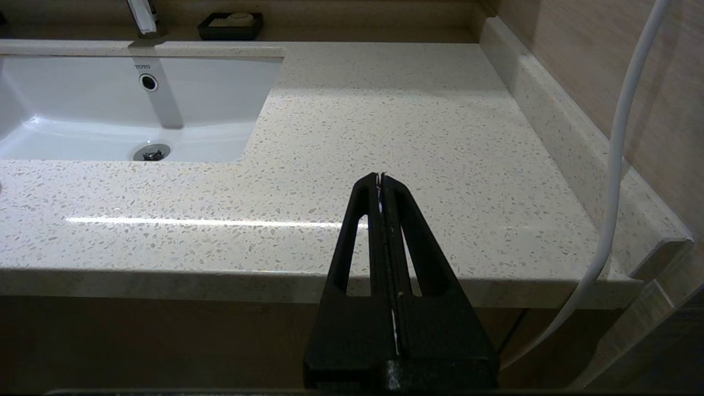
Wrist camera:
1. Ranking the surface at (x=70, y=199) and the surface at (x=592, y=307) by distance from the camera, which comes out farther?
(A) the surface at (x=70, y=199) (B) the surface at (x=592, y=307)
A
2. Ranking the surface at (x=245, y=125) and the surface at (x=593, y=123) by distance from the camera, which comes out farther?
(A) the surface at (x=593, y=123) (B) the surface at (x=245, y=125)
B
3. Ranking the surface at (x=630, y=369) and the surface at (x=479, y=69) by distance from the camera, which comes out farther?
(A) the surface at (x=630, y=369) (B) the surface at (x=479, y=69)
B
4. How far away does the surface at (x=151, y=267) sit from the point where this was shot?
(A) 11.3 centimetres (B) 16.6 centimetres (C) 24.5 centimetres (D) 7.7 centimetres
C
